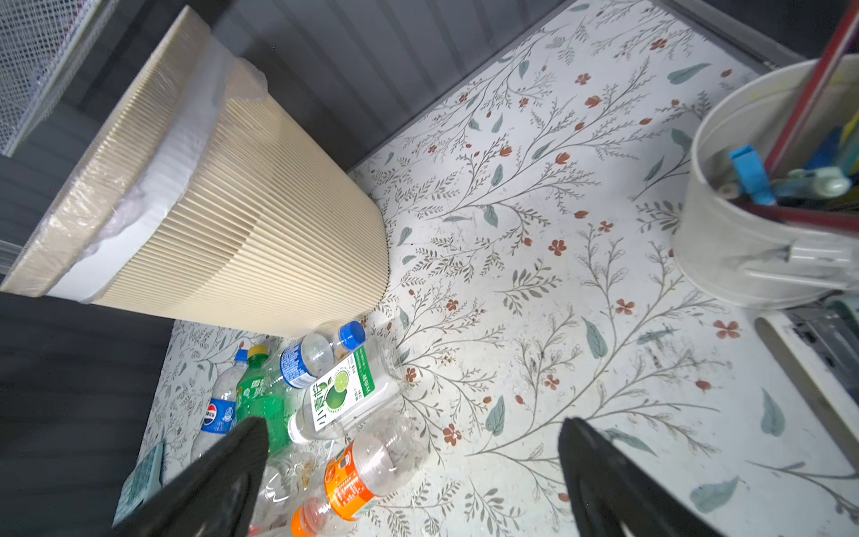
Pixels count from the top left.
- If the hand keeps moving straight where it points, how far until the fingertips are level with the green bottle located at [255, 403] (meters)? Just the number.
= 0.221
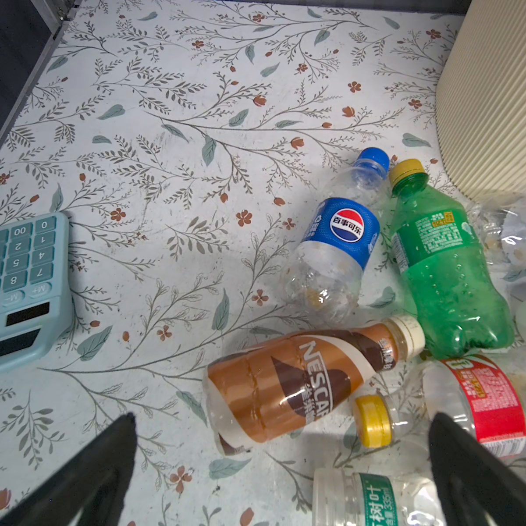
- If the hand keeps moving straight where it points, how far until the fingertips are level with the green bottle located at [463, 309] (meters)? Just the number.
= 0.108
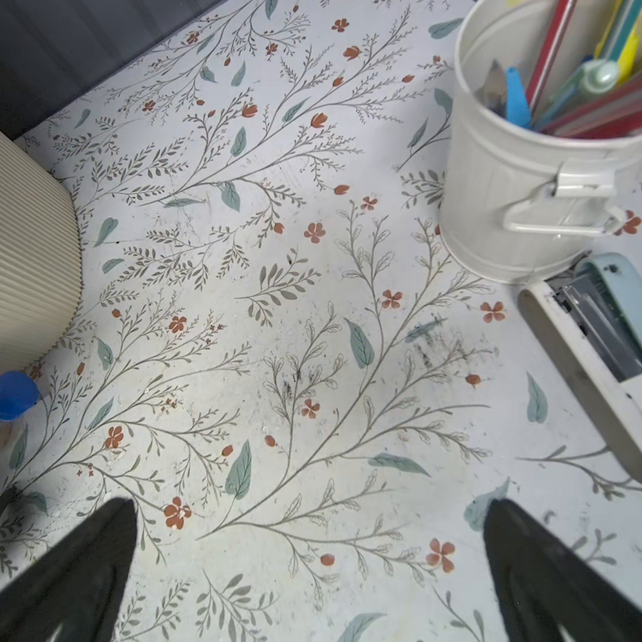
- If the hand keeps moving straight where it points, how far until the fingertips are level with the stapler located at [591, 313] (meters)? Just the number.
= 0.106
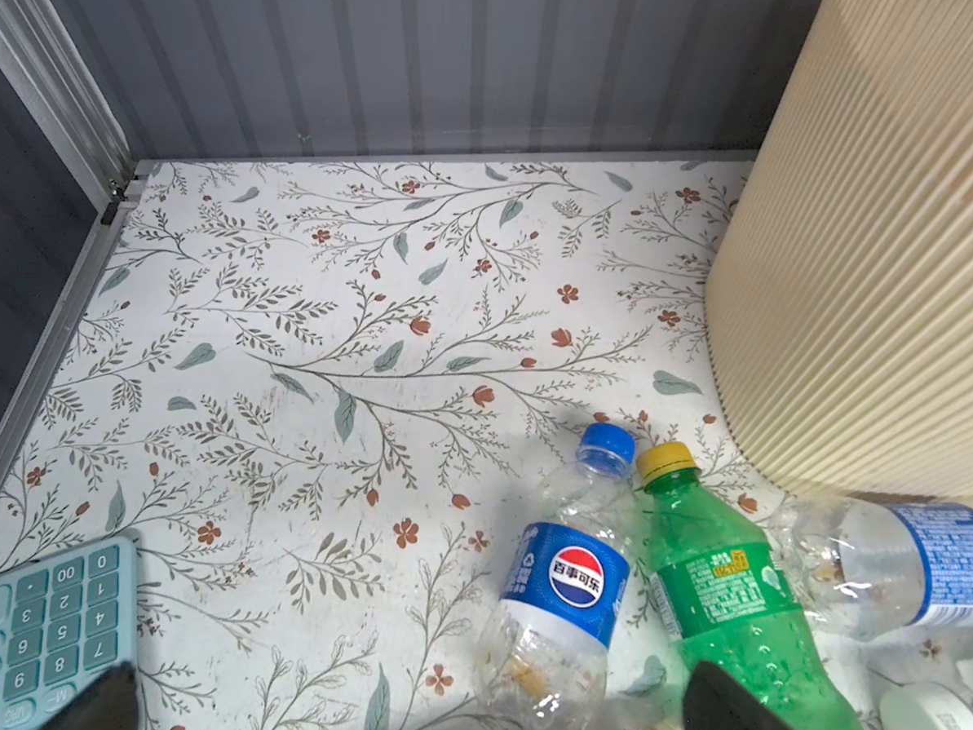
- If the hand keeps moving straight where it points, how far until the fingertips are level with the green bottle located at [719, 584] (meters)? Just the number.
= 0.130
